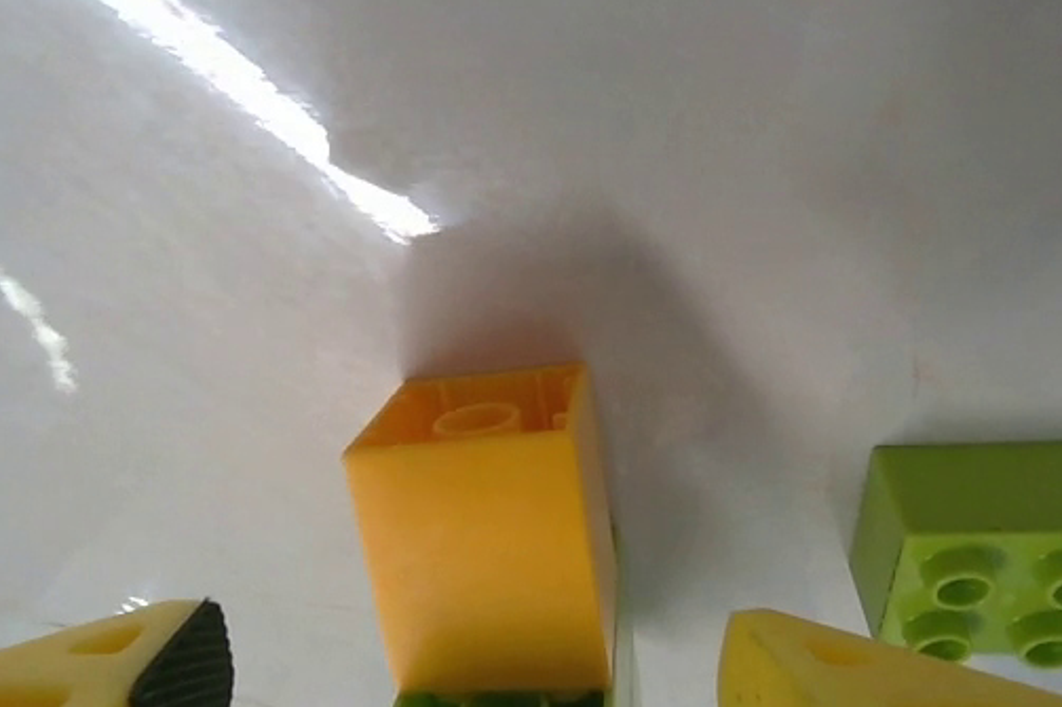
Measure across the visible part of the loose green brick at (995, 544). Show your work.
Actual size ~ 3.5 cm
Opposite edges: (995, 444), (995, 655)
Apparent size = 655 - 444 = 211 px
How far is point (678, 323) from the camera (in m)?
0.127
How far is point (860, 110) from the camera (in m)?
0.104
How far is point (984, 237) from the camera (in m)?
0.112
